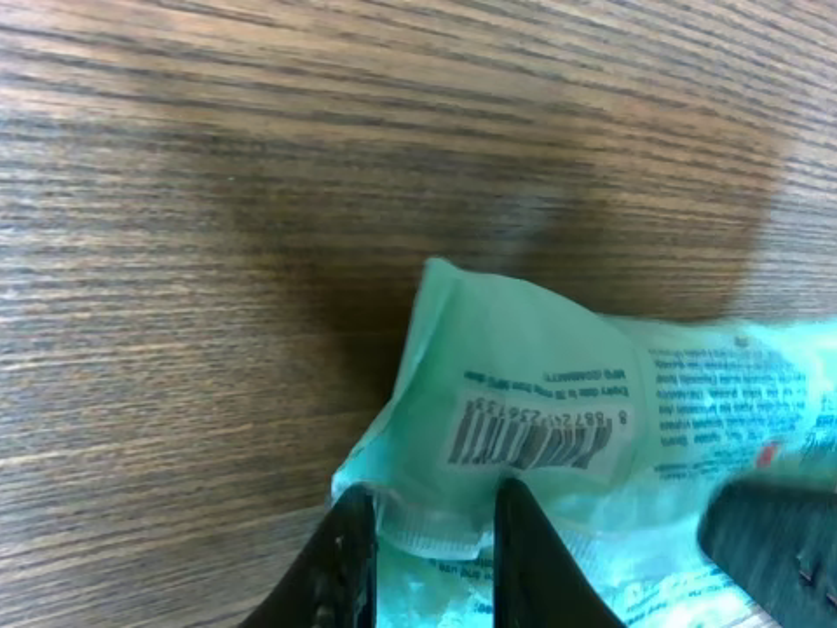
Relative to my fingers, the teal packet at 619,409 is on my right.
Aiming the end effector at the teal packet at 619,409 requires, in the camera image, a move up.
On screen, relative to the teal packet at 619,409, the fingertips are lower.
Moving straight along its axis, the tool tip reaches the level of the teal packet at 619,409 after 1.1 centimeters.
